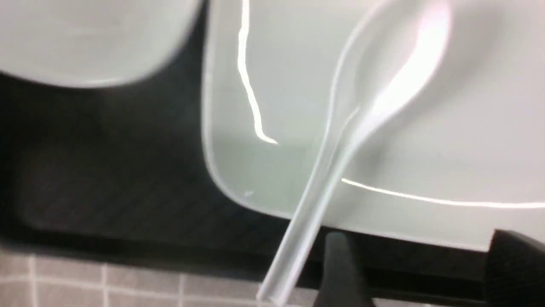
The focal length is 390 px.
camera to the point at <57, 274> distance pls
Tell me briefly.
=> It's 24.3 centimeters away.
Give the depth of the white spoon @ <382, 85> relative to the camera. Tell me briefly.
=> Approximately 19.9 centimeters.
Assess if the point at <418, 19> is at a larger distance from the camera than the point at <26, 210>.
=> no
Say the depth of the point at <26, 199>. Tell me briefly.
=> Maybe 23.3 centimeters.
